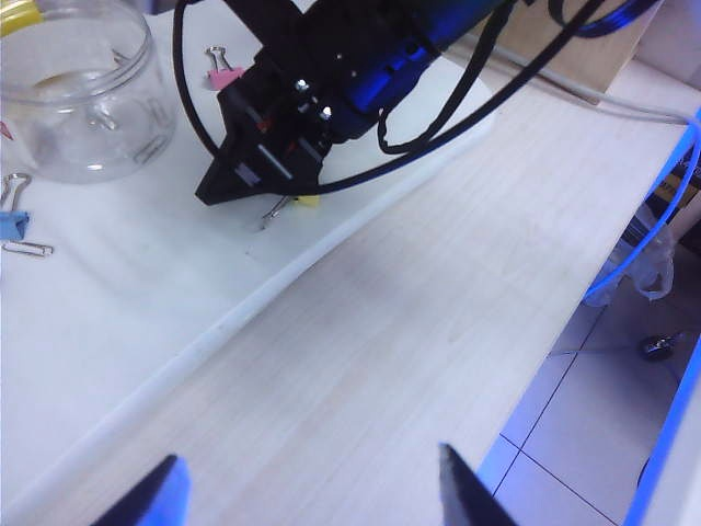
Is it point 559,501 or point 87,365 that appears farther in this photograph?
point 559,501

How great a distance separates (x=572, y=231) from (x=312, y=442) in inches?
10.59

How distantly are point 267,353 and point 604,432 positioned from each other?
1.047 metres

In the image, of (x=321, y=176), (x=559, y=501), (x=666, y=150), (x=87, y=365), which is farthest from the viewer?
(x=559, y=501)

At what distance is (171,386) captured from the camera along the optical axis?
25.6cm

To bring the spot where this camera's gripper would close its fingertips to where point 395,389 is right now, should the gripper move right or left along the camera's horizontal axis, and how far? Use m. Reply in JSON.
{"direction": "right", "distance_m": 0.032}

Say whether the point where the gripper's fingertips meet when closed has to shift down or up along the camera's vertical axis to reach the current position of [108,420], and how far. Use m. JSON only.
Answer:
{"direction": "down", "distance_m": 0.035}

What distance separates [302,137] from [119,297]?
0.425 ft

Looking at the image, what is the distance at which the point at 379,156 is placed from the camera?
350mm

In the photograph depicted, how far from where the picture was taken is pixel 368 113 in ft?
0.806

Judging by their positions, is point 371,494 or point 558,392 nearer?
point 371,494

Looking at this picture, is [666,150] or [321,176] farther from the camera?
[666,150]

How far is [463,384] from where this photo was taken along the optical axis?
1.069 ft

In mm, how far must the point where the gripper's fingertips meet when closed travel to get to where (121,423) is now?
181

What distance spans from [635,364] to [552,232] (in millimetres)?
1004

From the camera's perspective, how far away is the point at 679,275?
55.23 inches

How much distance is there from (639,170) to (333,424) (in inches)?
14.57

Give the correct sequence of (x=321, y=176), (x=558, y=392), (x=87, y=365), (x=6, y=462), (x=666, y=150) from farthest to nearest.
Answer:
1. (x=558, y=392)
2. (x=666, y=150)
3. (x=321, y=176)
4. (x=87, y=365)
5. (x=6, y=462)

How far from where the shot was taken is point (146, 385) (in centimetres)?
24.3

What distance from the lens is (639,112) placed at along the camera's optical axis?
0.513m

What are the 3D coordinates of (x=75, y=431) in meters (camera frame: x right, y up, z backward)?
(-0.129, -0.076, -0.227)

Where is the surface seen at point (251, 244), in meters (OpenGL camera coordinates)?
(-0.064, 0.012, -0.295)

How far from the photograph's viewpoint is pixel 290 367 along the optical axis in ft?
1.040

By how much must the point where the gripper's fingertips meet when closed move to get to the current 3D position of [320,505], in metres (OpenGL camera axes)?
(-0.013, -0.095, -0.181)

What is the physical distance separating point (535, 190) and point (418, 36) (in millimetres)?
257

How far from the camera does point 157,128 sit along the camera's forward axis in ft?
1.074

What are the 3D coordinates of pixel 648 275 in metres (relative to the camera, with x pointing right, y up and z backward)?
(0.730, -0.028, -1.264)
